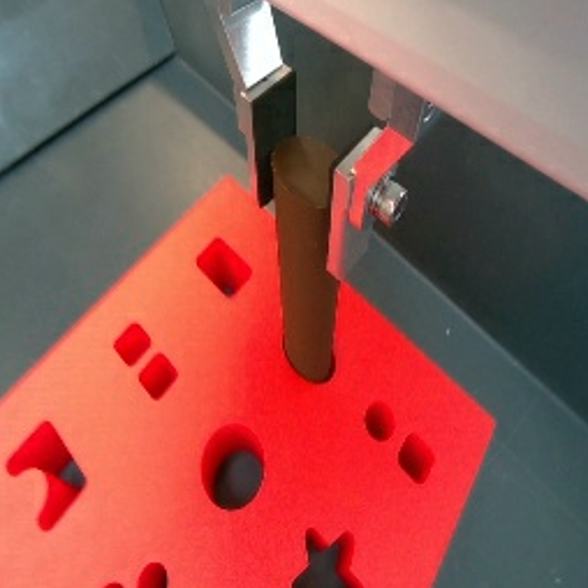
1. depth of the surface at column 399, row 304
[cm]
Around 30.4 centimetres.
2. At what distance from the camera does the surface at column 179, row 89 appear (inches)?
That's 15.9 inches.
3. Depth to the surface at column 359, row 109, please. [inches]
That's 11.0 inches.
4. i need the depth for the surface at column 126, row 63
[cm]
About 39.7 centimetres from the camera.
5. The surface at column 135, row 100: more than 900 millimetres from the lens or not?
nope
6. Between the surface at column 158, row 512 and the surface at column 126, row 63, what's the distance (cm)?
36.8 centimetres
